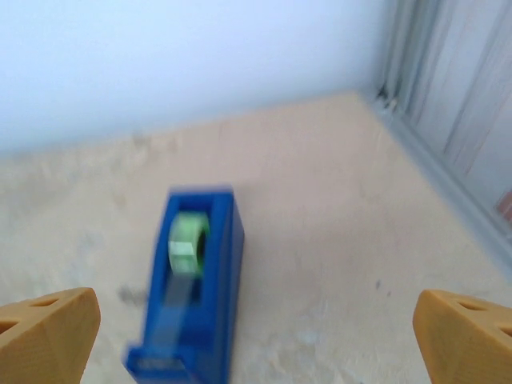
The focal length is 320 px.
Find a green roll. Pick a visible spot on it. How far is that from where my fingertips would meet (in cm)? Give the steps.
Where the fingertips would meet: pixel (256, 303), depth ~ 9.4 cm
Green roll: pixel (189, 231), depth ~ 23.1 cm
Ahead = object depth - fingertip depth = 23.1 - 9.4 = 13.7 cm
Right of the fingertips ~ -4.8 cm
Down from the fingertips ~ -0.4 cm
Total distance = sqrt(ahead**2 + right**2 + down**2) = sqrt(13.7**2 + (-4.8)**2 + (-0.4)**2) = 14.5 cm
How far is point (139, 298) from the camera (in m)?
0.286
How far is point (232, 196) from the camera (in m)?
0.269
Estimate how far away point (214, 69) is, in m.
0.490
